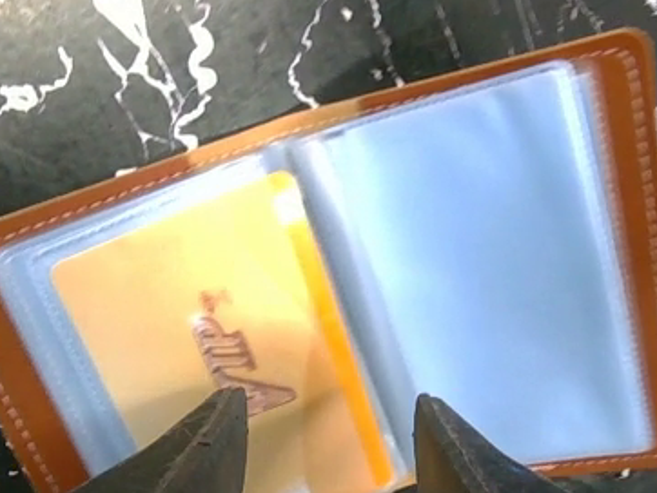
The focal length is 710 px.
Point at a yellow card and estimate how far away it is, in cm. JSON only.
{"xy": [211, 299], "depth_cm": 15.3}
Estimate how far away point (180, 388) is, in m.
0.16
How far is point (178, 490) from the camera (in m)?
0.09
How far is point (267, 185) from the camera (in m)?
0.15
